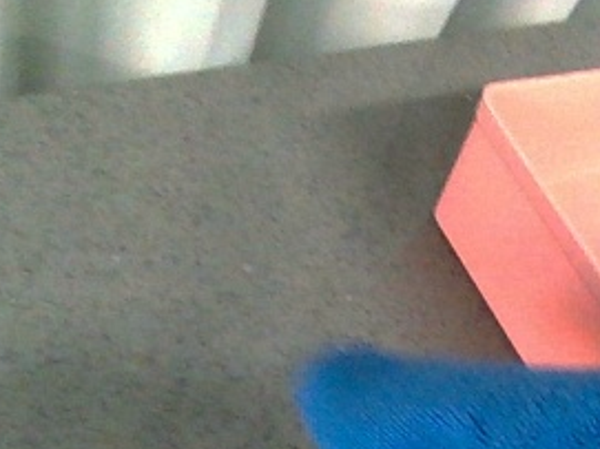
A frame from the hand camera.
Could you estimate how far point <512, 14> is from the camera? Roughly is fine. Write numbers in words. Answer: seventy-three centimetres
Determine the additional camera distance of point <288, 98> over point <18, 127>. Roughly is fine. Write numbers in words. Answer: eight centimetres
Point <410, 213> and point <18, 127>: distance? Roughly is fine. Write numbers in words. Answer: twenty-three centimetres
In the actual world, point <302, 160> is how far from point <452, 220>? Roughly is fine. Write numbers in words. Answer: ten centimetres
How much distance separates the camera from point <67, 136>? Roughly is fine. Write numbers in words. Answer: fifty-three centimetres
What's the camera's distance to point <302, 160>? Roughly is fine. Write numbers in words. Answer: fifty-eight centimetres
